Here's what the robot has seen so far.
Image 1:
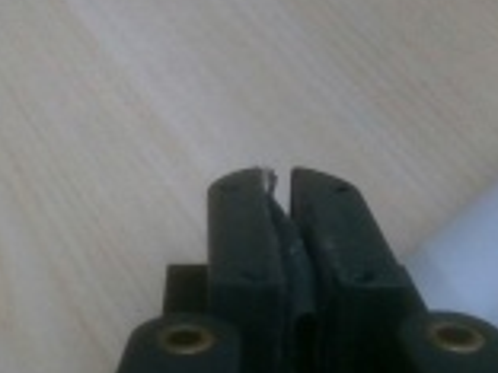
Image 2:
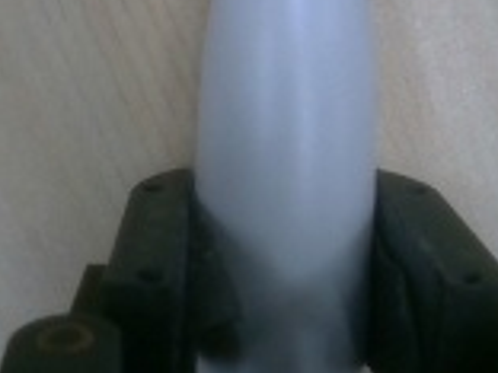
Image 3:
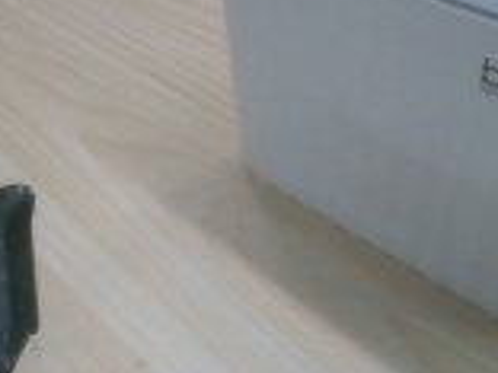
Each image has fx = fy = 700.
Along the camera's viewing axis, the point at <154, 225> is 11 inches out.
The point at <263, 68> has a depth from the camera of 9 inches.
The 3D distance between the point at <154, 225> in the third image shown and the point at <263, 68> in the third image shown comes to 3 inches.
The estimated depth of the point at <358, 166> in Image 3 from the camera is 9 inches.
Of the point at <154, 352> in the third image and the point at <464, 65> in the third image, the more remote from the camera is the point at <154, 352> in the third image.
